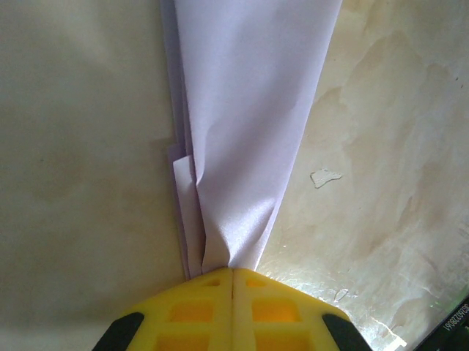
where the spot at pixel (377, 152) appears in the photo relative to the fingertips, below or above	Above
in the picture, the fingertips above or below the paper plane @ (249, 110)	Below
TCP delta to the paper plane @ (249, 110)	Right 0.2 inches, up 2.2 inches, forward 0.2 inches
